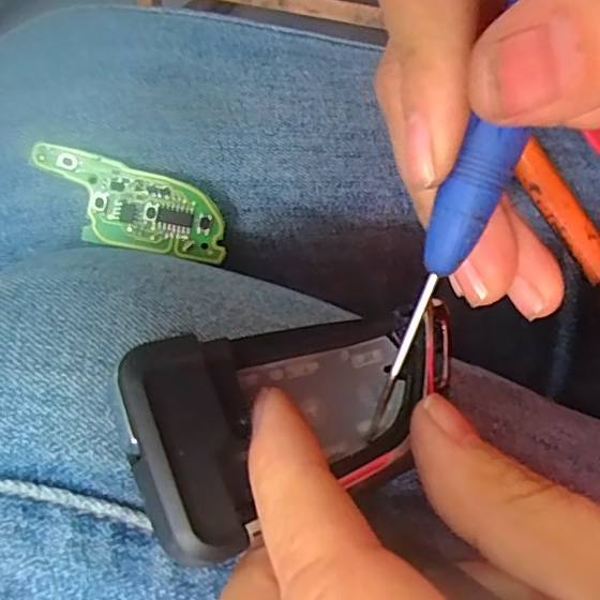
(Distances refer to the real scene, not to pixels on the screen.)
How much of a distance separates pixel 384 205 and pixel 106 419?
0.113m

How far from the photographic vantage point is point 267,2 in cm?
79.1

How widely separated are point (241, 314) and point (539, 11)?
0.085 m

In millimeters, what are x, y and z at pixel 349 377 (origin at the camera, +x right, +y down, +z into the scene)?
(11, 17, 130)

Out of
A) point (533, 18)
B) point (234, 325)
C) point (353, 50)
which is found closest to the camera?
point (533, 18)

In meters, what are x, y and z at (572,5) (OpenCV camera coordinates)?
(0.040, -0.044, 0.090)

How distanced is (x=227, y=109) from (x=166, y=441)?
0.108 meters

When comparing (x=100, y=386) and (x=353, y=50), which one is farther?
(x=353, y=50)

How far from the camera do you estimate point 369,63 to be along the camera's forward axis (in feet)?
0.671

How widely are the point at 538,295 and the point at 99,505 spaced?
96 millimetres

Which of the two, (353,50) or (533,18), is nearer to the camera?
(533,18)

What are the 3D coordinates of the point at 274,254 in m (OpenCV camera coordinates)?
(-0.008, -0.014, 0.187)

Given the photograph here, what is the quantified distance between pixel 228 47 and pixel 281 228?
5.7cm

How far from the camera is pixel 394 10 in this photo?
105 mm

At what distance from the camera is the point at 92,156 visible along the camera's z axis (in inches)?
6.41

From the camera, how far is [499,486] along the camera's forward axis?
10.4 centimetres

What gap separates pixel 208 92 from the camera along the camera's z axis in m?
0.174

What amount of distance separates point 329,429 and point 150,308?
0.153 feet

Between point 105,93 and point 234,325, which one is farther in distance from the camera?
point 105,93

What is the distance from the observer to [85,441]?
0.380 feet

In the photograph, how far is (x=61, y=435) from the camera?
116mm

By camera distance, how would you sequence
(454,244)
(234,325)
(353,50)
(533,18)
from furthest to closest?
(353,50) → (234,325) → (454,244) → (533,18)

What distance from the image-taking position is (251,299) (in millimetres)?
150
